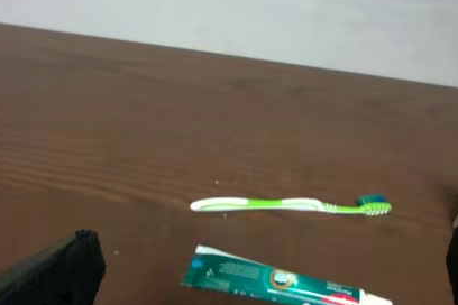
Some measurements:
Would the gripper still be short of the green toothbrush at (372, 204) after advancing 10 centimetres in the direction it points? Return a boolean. True
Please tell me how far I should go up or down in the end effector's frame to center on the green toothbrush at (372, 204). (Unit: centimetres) In the gripper's own frame, the vertical correction needed to align with the green toothbrush at (372, 204) is 15.7 centimetres down.
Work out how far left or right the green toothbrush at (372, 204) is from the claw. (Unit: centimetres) Looks like 10.1 centimetres right.
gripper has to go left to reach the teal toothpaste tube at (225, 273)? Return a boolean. True
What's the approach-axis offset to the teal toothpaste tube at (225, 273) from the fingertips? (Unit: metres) About 0.113 metres, forward only.
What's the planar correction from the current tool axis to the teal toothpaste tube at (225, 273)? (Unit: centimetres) Move the gripper 2.9 centimetres left and 14.2 centimetres down.
